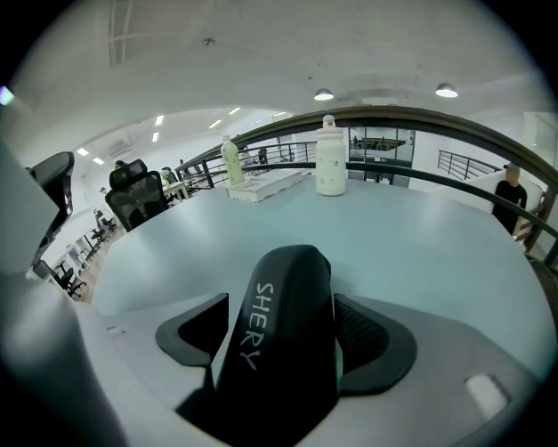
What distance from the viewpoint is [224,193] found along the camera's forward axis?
1.811 feet

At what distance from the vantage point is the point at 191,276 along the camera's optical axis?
0.176 metres

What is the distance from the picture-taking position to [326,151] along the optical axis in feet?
0.906

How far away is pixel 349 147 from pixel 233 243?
28.619ft

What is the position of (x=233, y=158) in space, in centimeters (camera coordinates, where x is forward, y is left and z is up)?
(48.1, 17.5, 25.5)

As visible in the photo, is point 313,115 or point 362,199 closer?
point 362,199

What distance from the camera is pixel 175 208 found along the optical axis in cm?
52.8

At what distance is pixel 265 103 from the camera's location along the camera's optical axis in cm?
341.0

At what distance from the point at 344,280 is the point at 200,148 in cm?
874.4

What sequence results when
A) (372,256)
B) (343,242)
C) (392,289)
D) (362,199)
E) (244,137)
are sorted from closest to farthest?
(392,289)
(372,256)
(343,242)
(362,199)
(244,137)

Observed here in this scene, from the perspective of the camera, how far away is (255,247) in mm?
214

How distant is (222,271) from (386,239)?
0.248 meters

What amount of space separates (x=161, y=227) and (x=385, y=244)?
58.9 centimetres

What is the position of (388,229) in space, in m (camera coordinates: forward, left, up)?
(0.190, -0.184, -0.009)

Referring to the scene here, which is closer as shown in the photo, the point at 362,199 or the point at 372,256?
the point at 372,256

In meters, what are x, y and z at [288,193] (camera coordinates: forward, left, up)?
(0.397, -0.029, 0.089)

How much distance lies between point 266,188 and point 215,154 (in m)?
1.066

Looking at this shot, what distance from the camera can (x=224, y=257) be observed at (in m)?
0.203

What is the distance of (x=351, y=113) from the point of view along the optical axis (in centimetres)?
38.3

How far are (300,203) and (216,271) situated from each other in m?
0.237

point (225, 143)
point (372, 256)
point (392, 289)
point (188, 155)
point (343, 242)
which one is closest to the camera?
point (392, 289)

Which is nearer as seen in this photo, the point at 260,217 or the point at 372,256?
the point at 372,256

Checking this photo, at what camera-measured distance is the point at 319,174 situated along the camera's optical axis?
0.317 m
